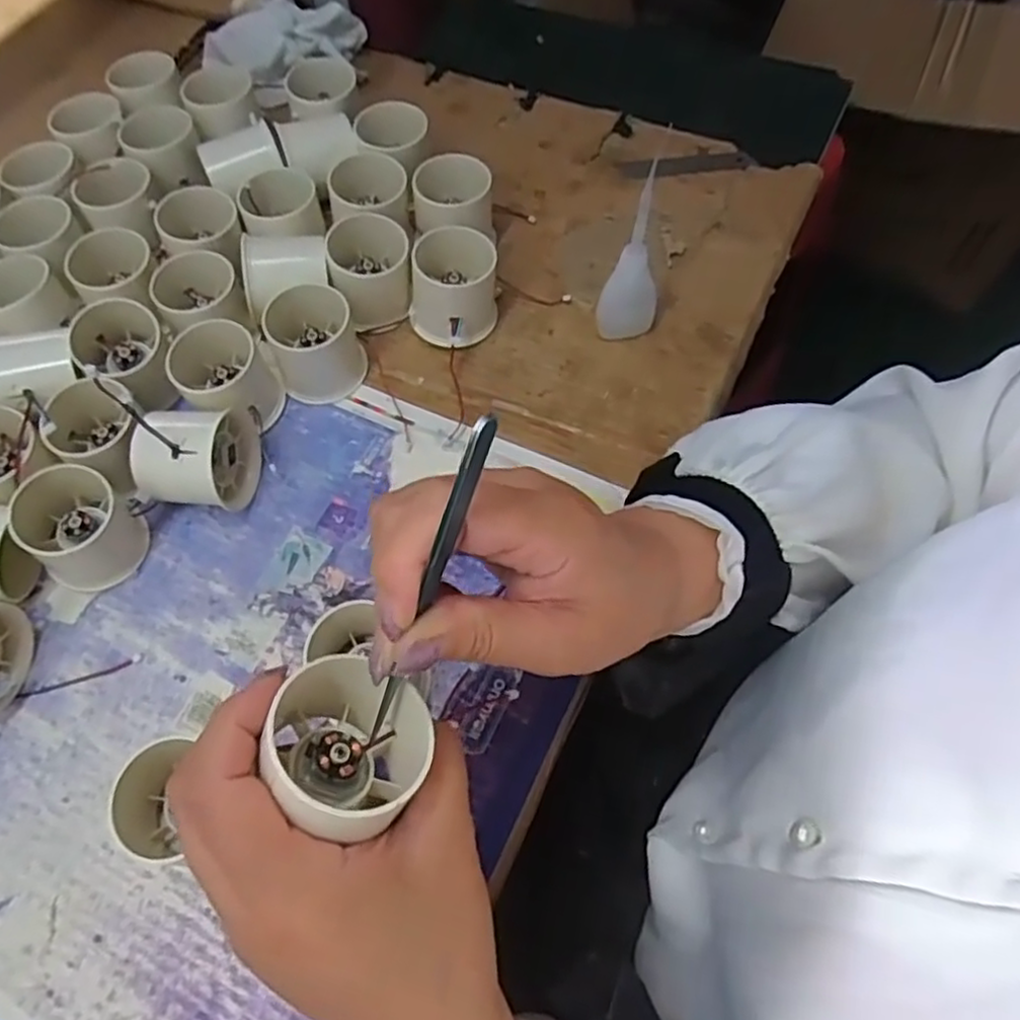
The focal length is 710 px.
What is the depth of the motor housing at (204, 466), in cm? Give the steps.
Opposite edges: (129, 460), (262, 460)
True size ≈ 7.5 cm
Size in pixels = 262 − 129 = 133 px
Distance = focal length × true size / size in pixels = 710 × 7.5 / 133 = 40.0 cm
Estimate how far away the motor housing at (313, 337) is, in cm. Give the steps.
Opposite edges: (290, 287), (334, 403)
True size ≈ 7.6 cm
Size in pixels = √((334 − 290)² + (403 − 287)²) = 124 px
Distance = focal length × true size / size in pixels = 710 × 7.6 / 124 = 43.5 cm
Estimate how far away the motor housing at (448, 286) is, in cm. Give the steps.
Opposite edges: (454, 226), (455, 348)
True size ≈ 7.6 cm
Size in pixels = √((455 − 454)² + (348 − 226)²) = 122 px
Distance = focal length × true size / size in pixels = 710 × 7.6 / 122 = 44.2 cm
